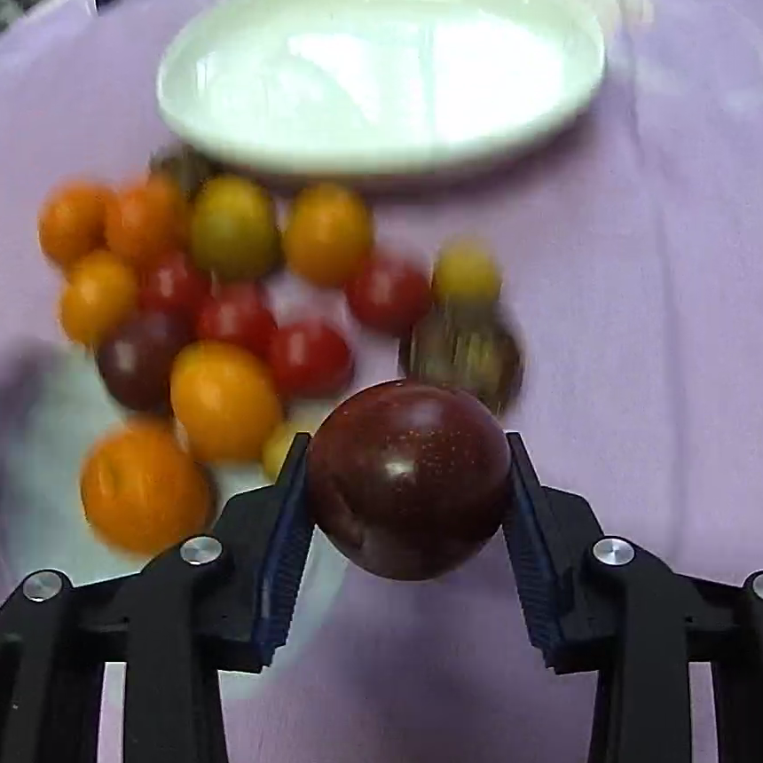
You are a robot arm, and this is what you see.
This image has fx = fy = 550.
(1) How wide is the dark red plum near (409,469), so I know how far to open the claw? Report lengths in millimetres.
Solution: 39 mm
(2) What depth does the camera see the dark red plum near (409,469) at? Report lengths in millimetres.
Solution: 94 mm
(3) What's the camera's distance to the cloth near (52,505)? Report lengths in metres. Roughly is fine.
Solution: 0.17 m
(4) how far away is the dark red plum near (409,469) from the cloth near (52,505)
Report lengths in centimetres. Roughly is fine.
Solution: 16 cm
